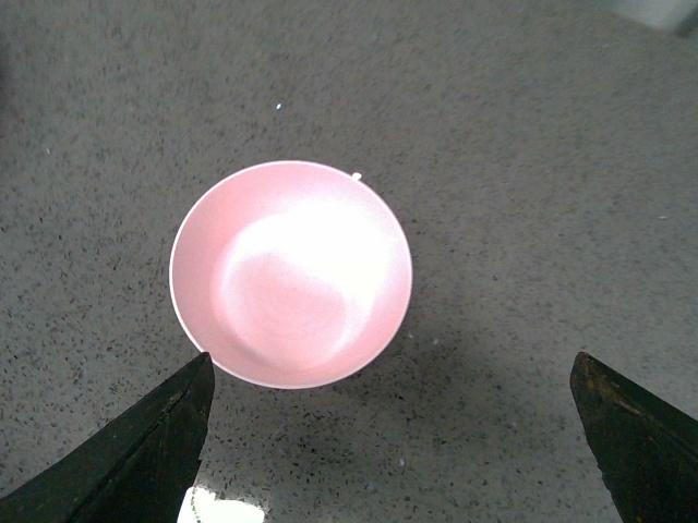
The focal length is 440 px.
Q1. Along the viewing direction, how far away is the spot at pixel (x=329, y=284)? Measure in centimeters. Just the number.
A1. 26.4

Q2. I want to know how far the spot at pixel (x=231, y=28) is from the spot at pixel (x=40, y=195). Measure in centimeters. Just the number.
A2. 17.8

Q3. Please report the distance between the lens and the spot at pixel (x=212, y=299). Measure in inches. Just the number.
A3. 9.5

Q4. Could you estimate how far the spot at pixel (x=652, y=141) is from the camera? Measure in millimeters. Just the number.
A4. 343

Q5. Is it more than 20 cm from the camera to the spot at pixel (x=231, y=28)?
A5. yes

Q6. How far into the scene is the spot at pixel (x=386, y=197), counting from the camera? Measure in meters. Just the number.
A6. 0.291

